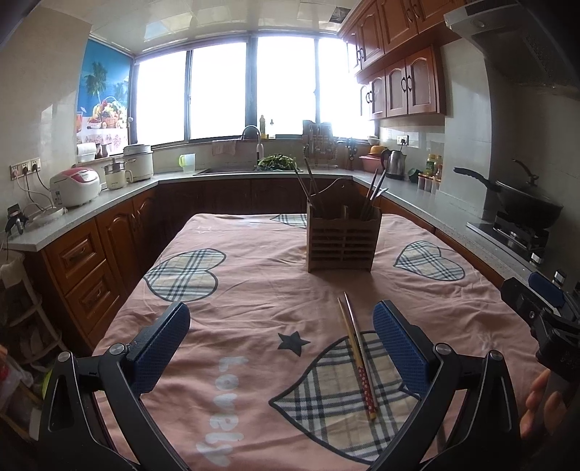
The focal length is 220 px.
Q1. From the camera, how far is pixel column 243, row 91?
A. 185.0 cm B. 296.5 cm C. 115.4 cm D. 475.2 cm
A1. A

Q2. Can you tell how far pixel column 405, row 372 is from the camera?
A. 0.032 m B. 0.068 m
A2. B

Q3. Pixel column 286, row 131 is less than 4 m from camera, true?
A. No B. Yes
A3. B

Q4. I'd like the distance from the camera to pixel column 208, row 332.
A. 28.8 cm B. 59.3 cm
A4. A

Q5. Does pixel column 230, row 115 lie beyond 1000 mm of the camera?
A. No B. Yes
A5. B

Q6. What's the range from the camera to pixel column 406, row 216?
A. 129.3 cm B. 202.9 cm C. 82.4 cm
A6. C

